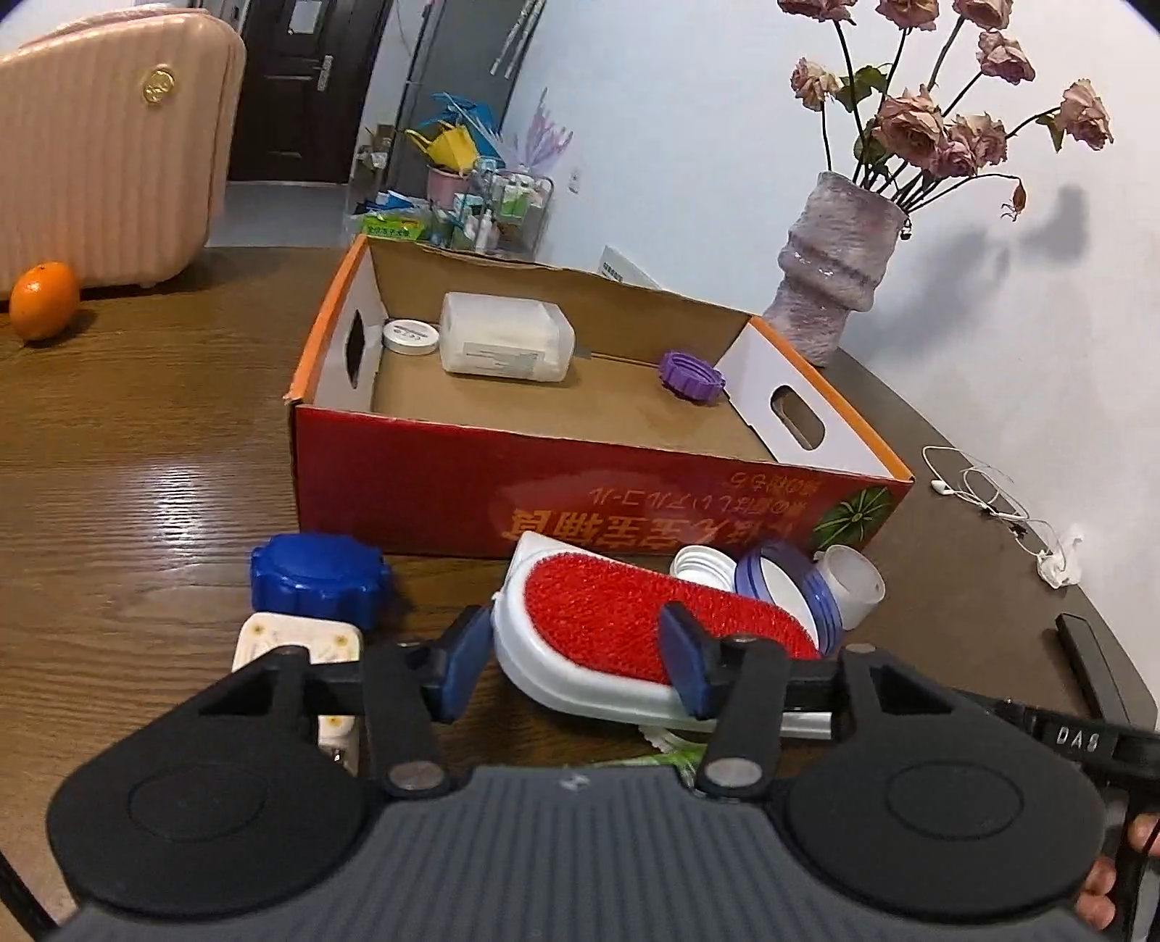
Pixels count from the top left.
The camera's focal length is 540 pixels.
Question: What is the true length of the white plastic container @ x=517, y=338, not its size in pixels? [centimeters] Roughly is fine. Leave out the unit.
Answer: 9

Question: Tell me how far into the scene the red cardboard box sits, measured from the camera. [centimeters] Roughly is fine. Leave out the unit.
Answer: 19

Question: Is the blue lid @ x=304, y=574 or the white plastic container @ x=517, y=338 the nearer one?
Answer: blue lid

